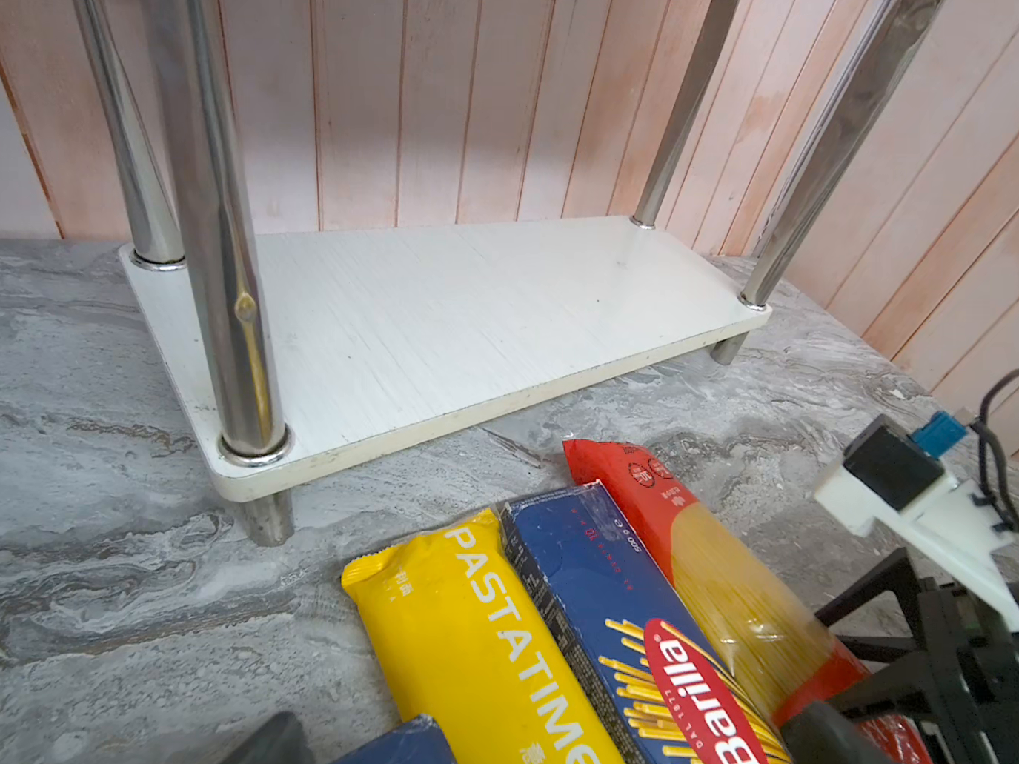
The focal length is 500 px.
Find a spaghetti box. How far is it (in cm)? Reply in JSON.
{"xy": [708, 761], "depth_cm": 21.7}
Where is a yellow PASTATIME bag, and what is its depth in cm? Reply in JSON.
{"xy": [467, 650], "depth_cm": 22.9}
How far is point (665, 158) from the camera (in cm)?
52.6
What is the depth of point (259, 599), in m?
0.249
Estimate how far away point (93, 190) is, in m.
0.409
